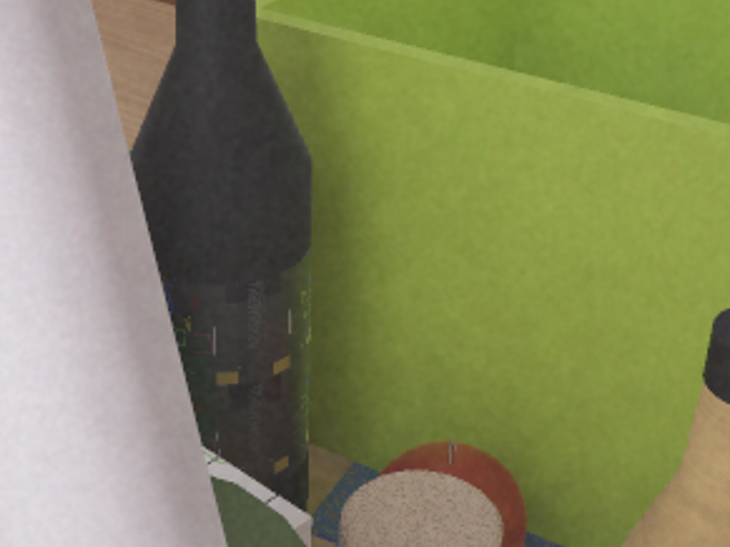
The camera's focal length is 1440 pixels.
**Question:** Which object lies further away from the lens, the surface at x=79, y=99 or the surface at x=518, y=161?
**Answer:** the surface at x=518, y=161

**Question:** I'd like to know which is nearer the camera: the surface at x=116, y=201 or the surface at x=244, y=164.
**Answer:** the surface at x=116, y=201

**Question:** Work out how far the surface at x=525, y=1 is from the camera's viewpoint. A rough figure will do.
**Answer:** around 89 centimetres

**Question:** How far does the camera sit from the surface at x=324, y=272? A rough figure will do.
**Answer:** around 67 centimetres

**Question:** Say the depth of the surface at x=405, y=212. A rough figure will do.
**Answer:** around 63 centimetres

